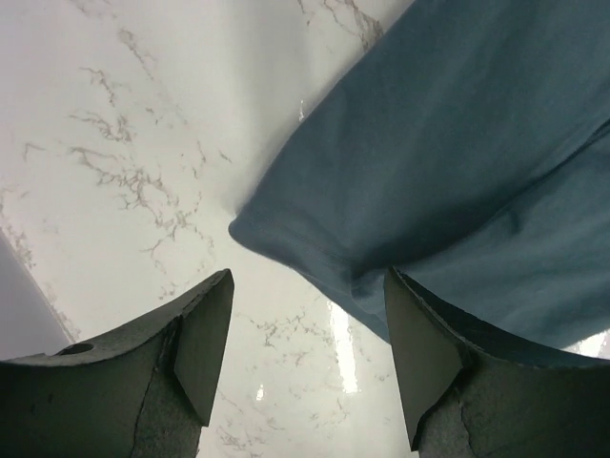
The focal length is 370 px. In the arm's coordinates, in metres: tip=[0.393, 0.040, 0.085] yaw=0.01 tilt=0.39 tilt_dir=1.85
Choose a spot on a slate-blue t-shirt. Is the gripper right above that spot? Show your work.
Slate-blue t-shirt: at (457, 162)
Where the gripper would land: (321, 200)
Gap right in the image ≈ 0.072 m
Gap up in the image ≈ 0.024 m
Image right, in the arm's axes = (cos(yaw), sin(yaw)) = (cos(0.01), sin(0.01)) = (1.000, 0.010)
Image up, in the arm's axes = (-sin(yaw), cos(yaw)) = (-0.010, 1.000)
Move = gap right × image right + gap up × image up = 0.072 × (1.000, 0.010) + 0.024 × (-0.010, 1.000) = (0.072, 0.025) m
Goal = tip + move = (0.393, 0.040) + (0.072, 0.025) = (0.465, 0.065) m
Distance to move = √(0.072² + 0.025²) = 0.076 m
Lined up (within 0.02 m)? 0.076 ≥ 0.02, so no
